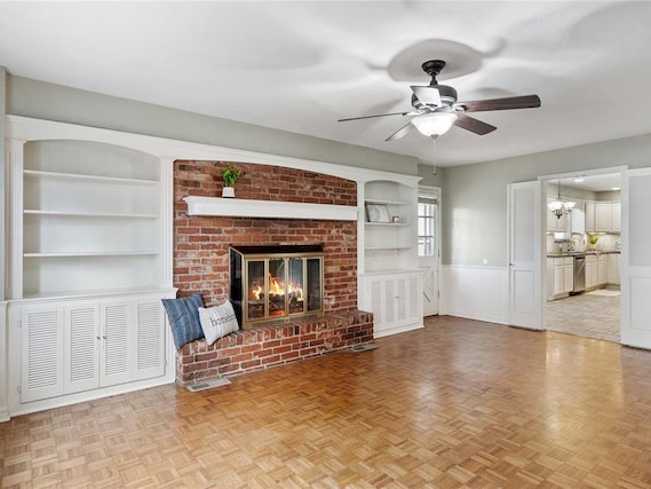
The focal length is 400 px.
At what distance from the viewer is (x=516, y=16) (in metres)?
2.37

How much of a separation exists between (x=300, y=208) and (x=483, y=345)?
2.92 meters

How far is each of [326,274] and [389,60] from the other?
288 centimetres

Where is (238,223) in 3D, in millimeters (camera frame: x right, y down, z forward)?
(-964, -227, 4406)

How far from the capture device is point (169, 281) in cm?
388

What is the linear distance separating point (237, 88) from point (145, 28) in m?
1.05

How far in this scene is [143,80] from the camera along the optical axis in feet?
10.8

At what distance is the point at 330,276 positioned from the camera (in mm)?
5215

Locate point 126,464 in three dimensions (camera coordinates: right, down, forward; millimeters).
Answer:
(-1218, 1342, 2417)

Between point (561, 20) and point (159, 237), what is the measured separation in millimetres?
3588

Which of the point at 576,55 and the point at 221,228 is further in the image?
the point at 221,228

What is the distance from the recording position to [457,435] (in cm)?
279

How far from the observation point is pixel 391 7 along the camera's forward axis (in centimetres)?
227

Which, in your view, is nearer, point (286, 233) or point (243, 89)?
point (243, 89)

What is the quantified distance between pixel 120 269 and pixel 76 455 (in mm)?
1824

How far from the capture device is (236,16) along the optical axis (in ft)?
7.70

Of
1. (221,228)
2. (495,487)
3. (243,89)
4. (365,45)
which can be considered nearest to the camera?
(495,487)

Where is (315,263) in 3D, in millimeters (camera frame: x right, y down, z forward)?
(-133, 242, 4987)

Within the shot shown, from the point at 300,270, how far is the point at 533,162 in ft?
13.2

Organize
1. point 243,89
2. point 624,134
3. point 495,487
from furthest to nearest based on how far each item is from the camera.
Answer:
1. point 624,134
2. point 243,89
3. point 495,487

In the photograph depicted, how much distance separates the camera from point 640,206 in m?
5.11

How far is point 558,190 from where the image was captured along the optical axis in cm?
901
